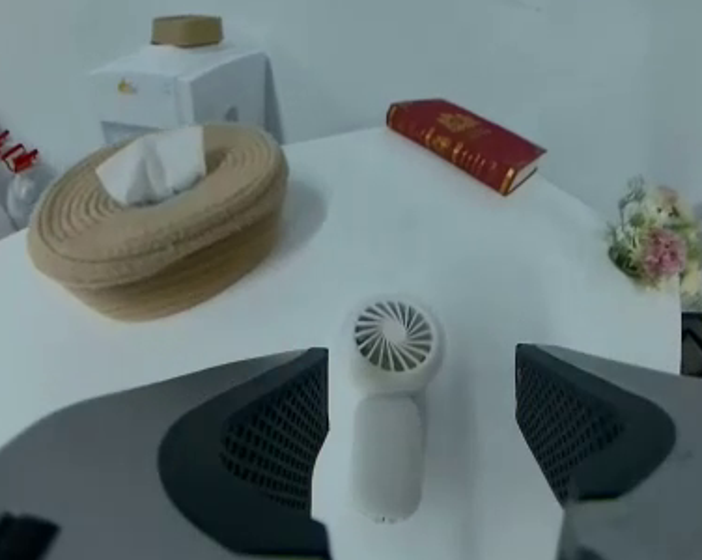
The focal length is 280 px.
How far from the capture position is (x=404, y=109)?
453 millimetres

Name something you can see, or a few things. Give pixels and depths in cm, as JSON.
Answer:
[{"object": "white fan", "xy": [385, 417], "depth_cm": 19.8}]

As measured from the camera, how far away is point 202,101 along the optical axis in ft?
1.430

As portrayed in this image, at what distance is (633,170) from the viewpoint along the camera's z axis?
541 millimetres

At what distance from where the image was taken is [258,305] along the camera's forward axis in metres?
0.251

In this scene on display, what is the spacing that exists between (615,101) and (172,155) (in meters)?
0.906

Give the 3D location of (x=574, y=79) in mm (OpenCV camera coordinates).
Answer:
(516, -462, 415)

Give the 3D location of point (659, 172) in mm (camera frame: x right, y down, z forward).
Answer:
(975, -288, 514)

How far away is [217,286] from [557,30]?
0.774 m

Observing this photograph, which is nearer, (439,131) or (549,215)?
(549,215)

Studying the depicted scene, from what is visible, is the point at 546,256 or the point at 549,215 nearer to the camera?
the point at 546,256

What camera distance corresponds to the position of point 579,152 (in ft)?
1.824

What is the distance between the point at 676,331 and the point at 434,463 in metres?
0.362

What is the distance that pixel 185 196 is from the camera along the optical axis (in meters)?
0.199

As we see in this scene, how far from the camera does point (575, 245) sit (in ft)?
1.046

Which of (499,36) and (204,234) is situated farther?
(499,36)

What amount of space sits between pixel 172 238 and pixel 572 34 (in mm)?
793

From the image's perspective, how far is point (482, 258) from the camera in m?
0.298
